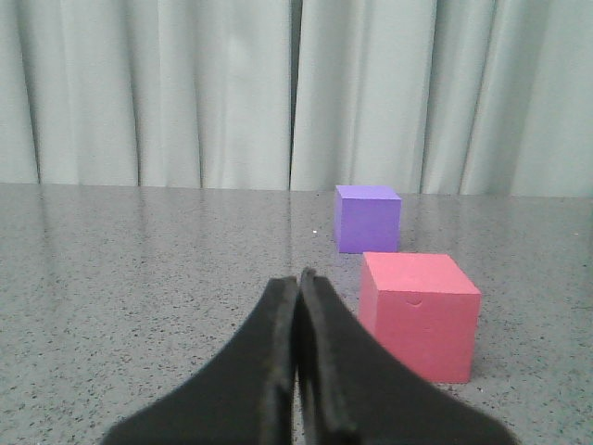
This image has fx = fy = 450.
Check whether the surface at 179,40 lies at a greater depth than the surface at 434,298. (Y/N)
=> Y
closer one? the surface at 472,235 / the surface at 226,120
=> The surface at 472,235
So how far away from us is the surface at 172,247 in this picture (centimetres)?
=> ~49.6 centimeters
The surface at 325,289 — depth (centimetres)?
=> ~10.9 centimeters
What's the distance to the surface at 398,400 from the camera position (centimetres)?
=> ~6.5 centimeters
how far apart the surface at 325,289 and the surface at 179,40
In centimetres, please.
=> ~64.9 centimeters
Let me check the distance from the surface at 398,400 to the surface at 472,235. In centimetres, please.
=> ~52.7 centimeters
